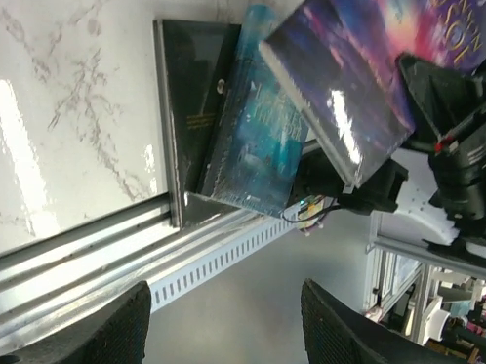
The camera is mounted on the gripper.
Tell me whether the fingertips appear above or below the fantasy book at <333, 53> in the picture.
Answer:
below
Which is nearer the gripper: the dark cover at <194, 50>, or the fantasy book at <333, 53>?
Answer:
the fantasy book
